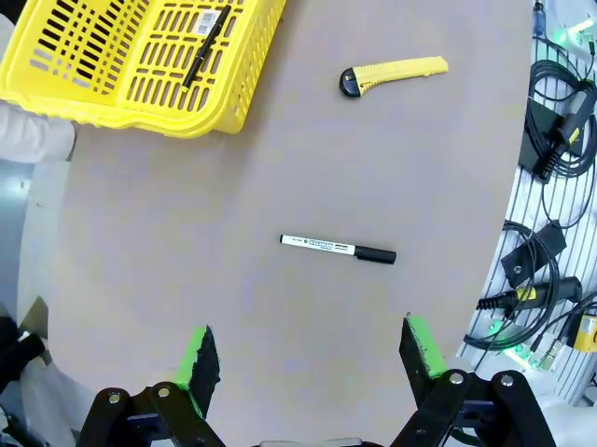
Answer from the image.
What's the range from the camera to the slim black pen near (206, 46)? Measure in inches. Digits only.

14.3

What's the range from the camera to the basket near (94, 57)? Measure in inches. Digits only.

12.5

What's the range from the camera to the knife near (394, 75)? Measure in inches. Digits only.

14.4

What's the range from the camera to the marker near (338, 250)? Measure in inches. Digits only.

15.4

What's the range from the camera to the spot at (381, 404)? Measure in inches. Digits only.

16.4

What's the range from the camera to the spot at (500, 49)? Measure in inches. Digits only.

14.3

